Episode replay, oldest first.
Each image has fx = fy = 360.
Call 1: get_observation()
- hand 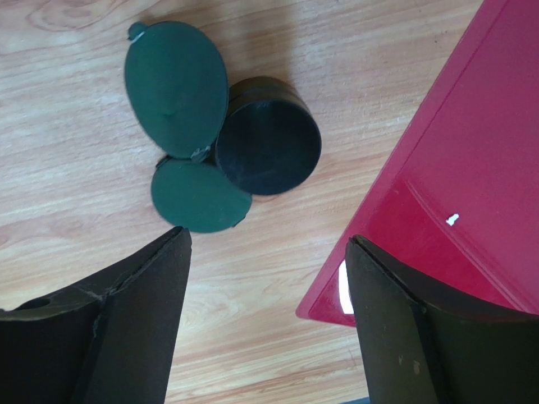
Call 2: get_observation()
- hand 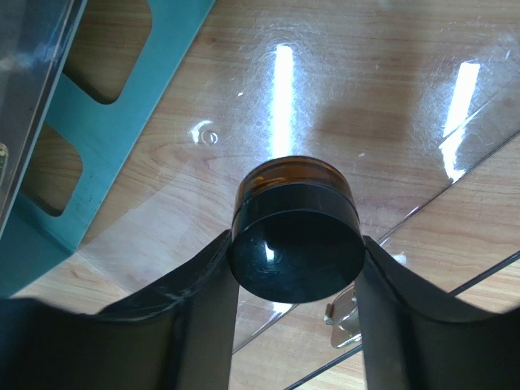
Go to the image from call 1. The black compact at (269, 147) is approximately 0.045 meters in width.
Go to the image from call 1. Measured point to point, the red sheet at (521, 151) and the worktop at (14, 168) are 0.271 meters apart.
